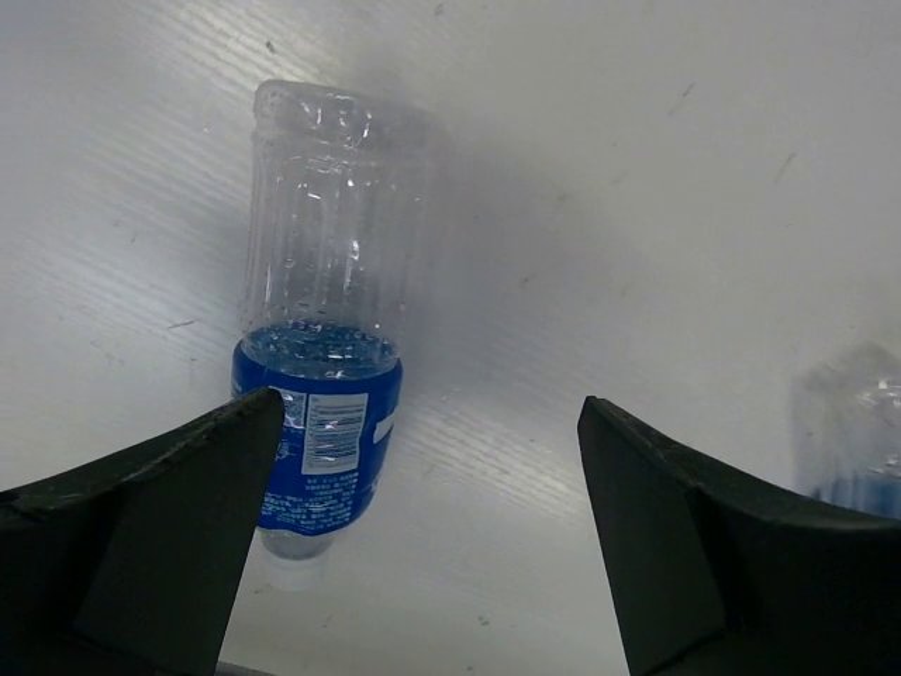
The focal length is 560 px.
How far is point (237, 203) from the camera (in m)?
0.223
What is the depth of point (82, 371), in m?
0.237
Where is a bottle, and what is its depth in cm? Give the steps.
Pixel: (342, 158)
Edge pixels: (308, 561), (348, 91)
Apparent span = sqrt((348 - 308)^2 + (561 - 91)^2) = 472 px
Physical span: about 19.3 cm
Distance = focal length * physical span / apparent span = 560 * 19.3 / 472 = 22.9 cm
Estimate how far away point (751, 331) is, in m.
0.288
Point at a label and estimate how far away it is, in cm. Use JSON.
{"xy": [339, 421], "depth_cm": 19.8}
